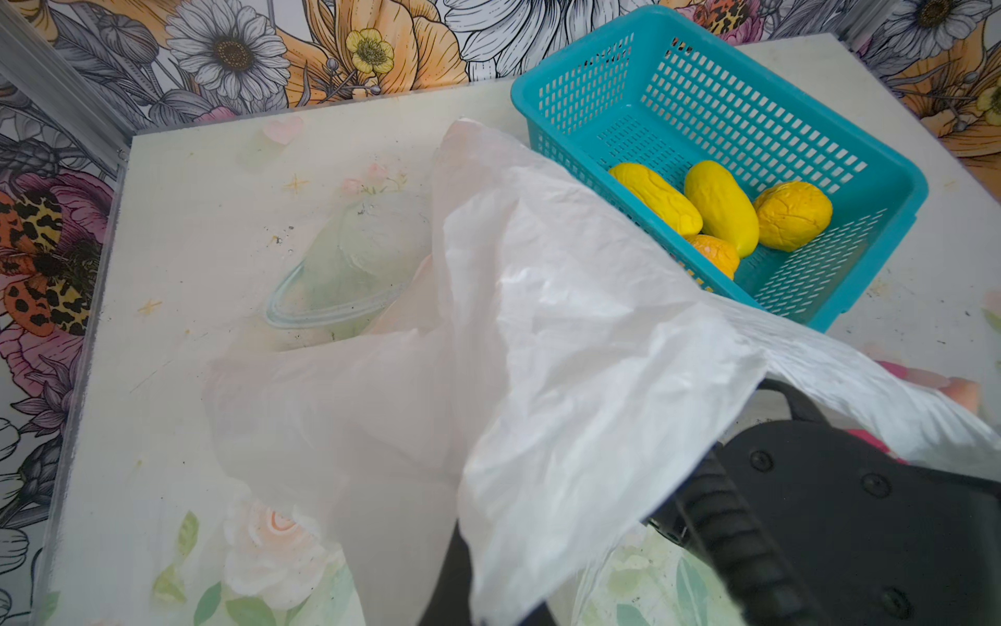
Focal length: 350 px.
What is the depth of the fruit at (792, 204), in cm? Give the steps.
True size ≈ 6.7 cm
Edge pixels: (789, 182), (800, 246)
Size in the image = √((800 − 789)² + (246 − 182)²) = 65 px
Distance = focal length × true size ÷ size in the image = 350 × 6.7 ÷ 65 = 36.1 cm
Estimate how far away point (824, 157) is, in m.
0.385
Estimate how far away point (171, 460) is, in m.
0.318
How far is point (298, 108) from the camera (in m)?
0.524
